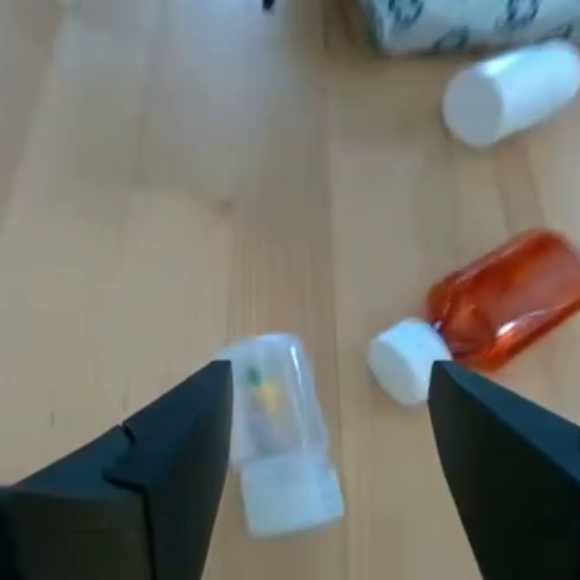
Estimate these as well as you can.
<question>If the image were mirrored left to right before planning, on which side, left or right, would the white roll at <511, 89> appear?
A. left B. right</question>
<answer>A</answer>
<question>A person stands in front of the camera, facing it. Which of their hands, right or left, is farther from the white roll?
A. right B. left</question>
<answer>A</answer>
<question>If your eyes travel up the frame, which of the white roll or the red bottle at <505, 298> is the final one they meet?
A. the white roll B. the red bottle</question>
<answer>A</answer>
